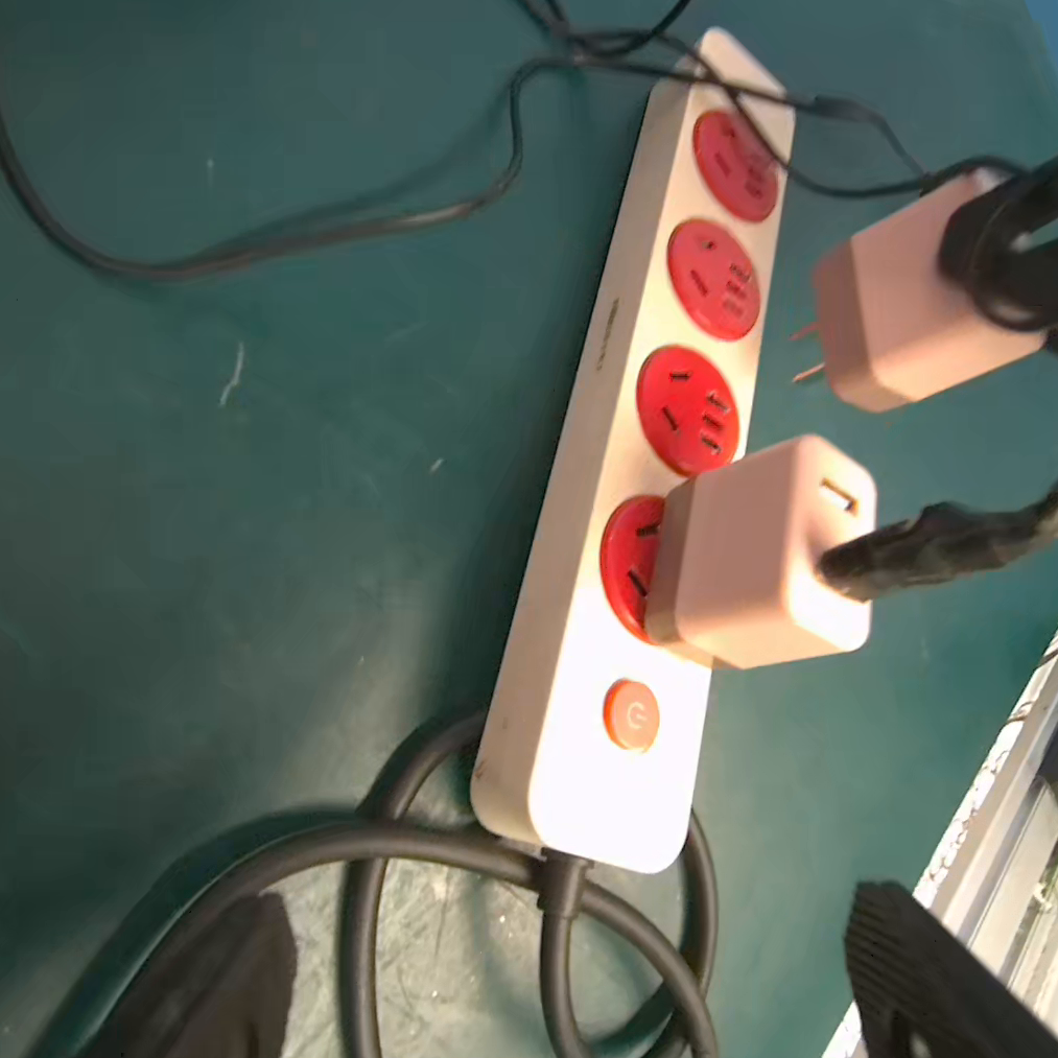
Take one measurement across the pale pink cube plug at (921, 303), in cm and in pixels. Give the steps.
Actual size: about 4.3 cm
Edge pixels: (886, 218), (956, 386)
Apparent size = sqrt((956 - 886)^2 + (386 - 218)^2) = 182 px
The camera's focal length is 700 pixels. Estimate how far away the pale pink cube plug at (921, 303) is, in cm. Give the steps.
Distance = focal length * actual size / apparent size = 700 * 4.3 / 182 = 16.5 cm
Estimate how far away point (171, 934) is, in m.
0.14
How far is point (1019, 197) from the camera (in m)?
0.15
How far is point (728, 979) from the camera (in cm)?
21.0
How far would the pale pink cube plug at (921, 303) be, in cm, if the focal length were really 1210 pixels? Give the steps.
Distance = focal length * actual size / apparent size = 1210 * 4.3 / 182 = 28.6 cm
